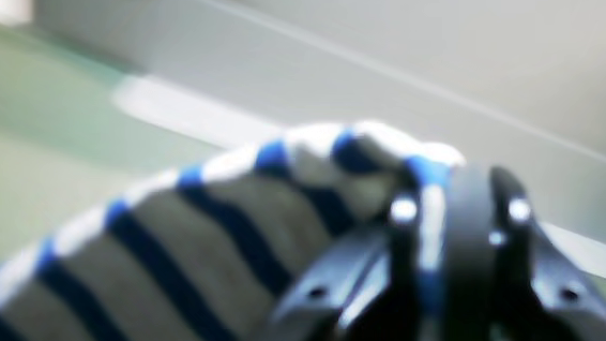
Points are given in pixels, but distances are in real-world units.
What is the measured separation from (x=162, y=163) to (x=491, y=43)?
0.974 feet

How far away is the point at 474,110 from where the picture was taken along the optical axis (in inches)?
21.48

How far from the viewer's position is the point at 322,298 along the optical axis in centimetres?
8.5

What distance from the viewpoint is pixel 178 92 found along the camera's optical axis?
0.589 m

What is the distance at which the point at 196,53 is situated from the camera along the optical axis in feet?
1.901

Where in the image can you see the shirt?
(67,299)

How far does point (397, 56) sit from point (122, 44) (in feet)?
0.812

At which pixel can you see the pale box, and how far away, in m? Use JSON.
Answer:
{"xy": [496, 9], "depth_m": 0.491}

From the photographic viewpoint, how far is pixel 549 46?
49.5cm

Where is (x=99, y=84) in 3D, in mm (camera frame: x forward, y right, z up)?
(571, -168, 71)

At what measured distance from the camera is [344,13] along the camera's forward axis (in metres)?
0.526

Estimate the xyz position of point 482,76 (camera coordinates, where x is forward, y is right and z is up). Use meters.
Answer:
(0.525, 0.164, 0.087)

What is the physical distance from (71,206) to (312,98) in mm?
228

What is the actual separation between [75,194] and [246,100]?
0.188 m

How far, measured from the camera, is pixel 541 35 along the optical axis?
0.493m

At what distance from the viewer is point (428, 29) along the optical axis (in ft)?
1.687
